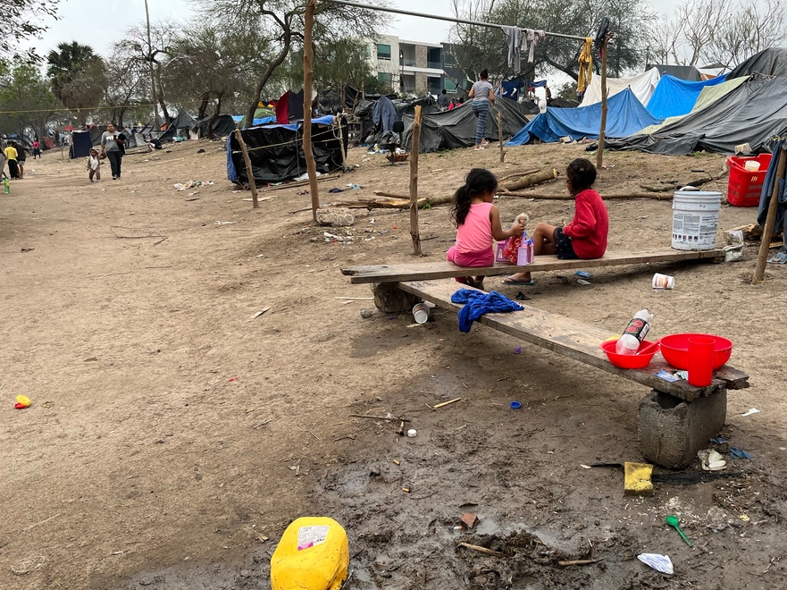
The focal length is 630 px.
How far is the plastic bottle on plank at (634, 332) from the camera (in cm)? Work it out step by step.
Opposite edges: (647, 309), (620, 354)
True span ≈ 26.8 cm
Apparent span = √((647 − 620)² + (354 − 309)²) = 52 px
Depth = focal length × true span ÷ apparent span = 630 × 26.8 ÷ 52 = 324.7 cm
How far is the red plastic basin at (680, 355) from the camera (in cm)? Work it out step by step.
Opposite edges: (660, 349), (731, 349)
True span ≈ 34.3 cm
Apparent span = 731 − 660 = 71 px
Depth = focal length × true span ÷ apparent span = 630 × 34.3 ÷ 71 = 304.4 cm
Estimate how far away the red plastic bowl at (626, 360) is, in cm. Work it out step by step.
Opposite edges: (600, 346), (659, 349)
True span ≈ 29.1 cm
Apparent span = √((659 − 600)² + (349 − 346)²) = 59 px
Depth = focal length × true span ÷ apparent span = 630 × 29.1 ÷ 59 = 310.7 cm
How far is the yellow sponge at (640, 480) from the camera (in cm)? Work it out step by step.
Opposite edges: (638, 462), (638, 495)
True span ≈ 14.7 cm
Apparent span = 495 − 462 = 33 px
Depth = focal length × true span ÷ apparent span = 630 × 14.7 ÷ 33 = 280.6 cm
